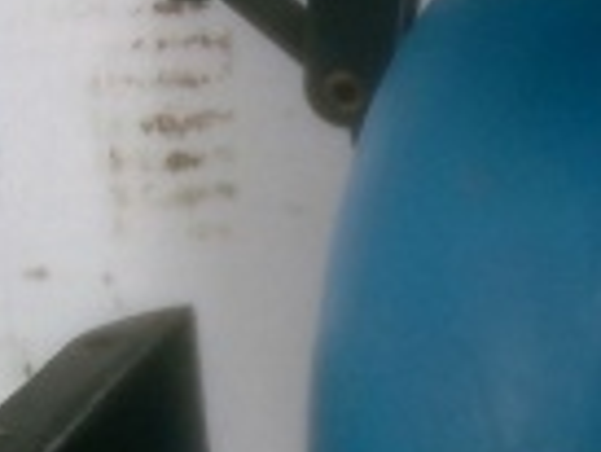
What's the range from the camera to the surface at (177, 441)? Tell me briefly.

The surface at (177, 441) sits about 10.2 cm away.

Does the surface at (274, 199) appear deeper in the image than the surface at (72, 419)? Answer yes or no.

Yes

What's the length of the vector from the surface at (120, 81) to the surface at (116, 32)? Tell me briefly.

Best guess: 1.4 cm.

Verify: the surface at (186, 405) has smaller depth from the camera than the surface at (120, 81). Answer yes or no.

Yes

